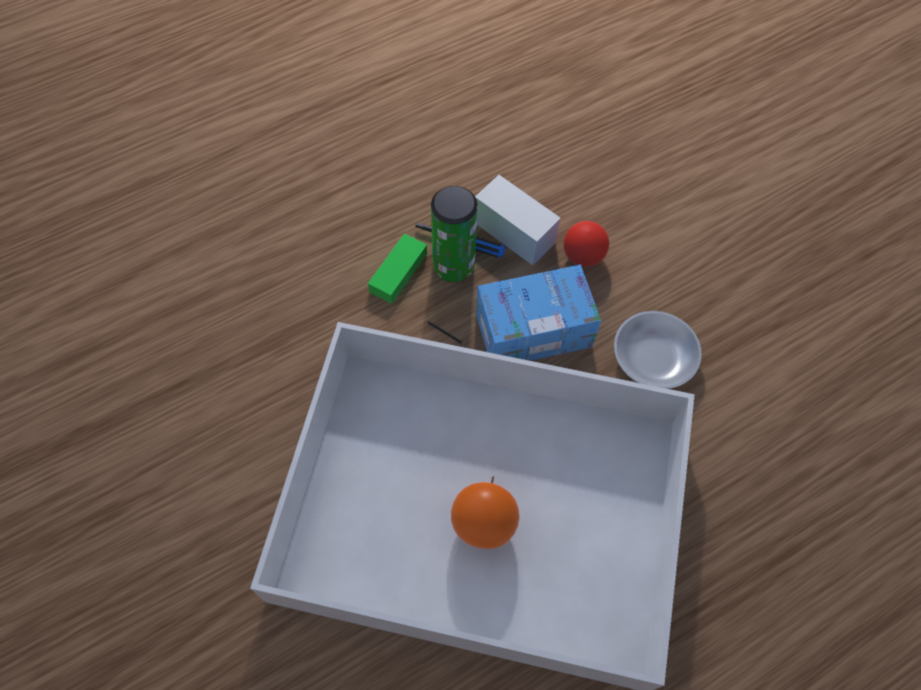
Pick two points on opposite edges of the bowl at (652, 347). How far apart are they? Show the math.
True size ≈ 10.1 cm
Endpoints: (615, 340), (701, 357)
Size in the image = √((701 - 615)² + (357 - 340)²) = 88 px
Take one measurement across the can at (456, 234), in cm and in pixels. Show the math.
True size ≈ 5.0 cm
Endpoints: (432, 234), (475, 234)
Size in the image = 475 - 432 = 43 px
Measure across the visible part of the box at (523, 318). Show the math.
True size ≈ 13.3 cm
Endpoints: (481, 328), (594, 304)
Size in the image = √((594 - 481)² + (328 - 304)²) = 116 px
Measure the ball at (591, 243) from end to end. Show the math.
True size ≈ 5.5 cm
Endpoints: (563, 243), (608, 243)
Size in the image = 608 - 563 = 45 px
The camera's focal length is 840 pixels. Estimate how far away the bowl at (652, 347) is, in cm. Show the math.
Depth = focal length · true size / size in the image = 840 · 10.1 / 88 = 96.4 cm
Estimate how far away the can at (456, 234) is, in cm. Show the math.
Depth = focal length · true size / size in the image = 840 · 5.0 / 43 = 97.7 cm
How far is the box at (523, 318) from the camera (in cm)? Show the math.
Depth = focal length · true size / size in the image = 840 · 13.3 / 116 = 96.3 cm
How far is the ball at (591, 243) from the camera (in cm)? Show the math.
Depth = focal length · true size / size in the image = 840 · 5.5 / 45 = 102.7 cm
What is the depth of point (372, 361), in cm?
99.9
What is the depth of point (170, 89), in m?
1.19
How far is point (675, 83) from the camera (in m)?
1.21
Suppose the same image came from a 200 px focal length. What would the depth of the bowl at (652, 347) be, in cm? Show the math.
Depth = focal length · true size / size in the image = 200 · 10.1 / 88 = 23.0 cm
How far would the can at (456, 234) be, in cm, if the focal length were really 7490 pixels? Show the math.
Depth = focal length · true size / size in the image = 7490 · 5.0 / 43 = 870.9 cm
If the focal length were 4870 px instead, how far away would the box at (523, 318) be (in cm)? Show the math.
Depth = focal length · true size / size in the image = 4870 · 13.3 / 116 = 558.4 cm
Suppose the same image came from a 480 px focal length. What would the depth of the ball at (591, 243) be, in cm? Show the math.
Depth = focal length · true size / size in the image = 480 · 5.5 / 45 = 58.7 cm
